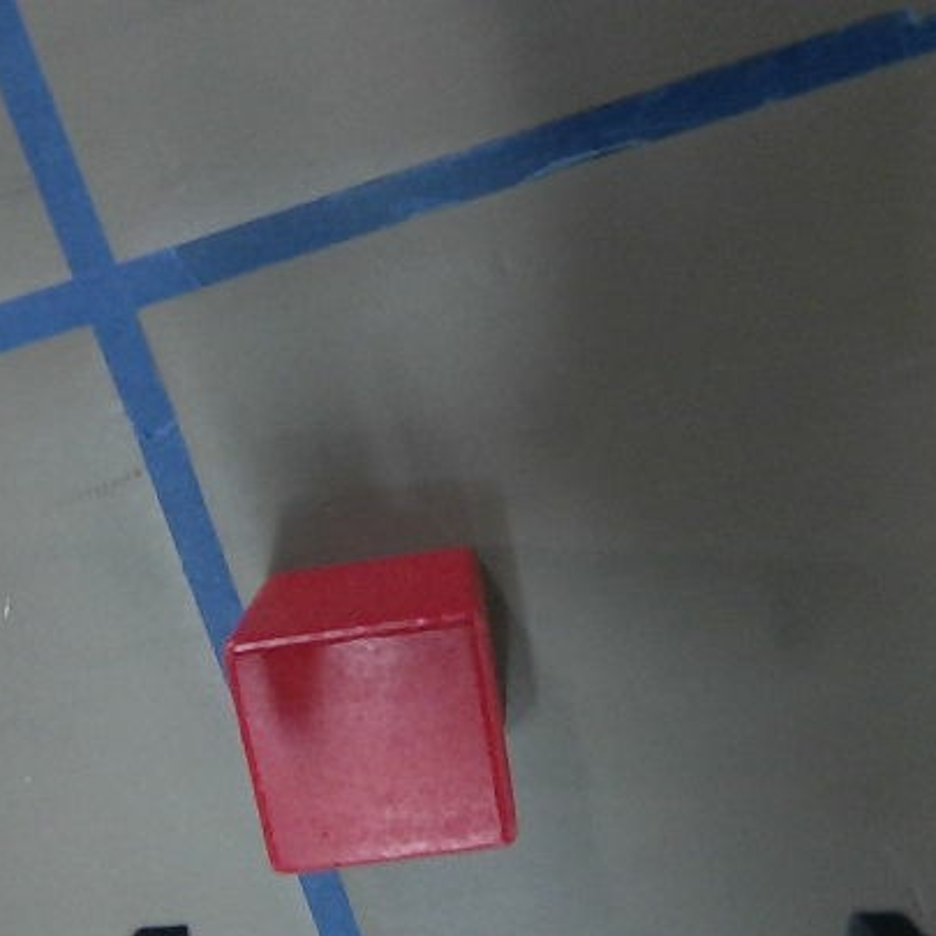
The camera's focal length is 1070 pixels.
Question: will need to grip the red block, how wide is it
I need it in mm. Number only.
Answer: 48

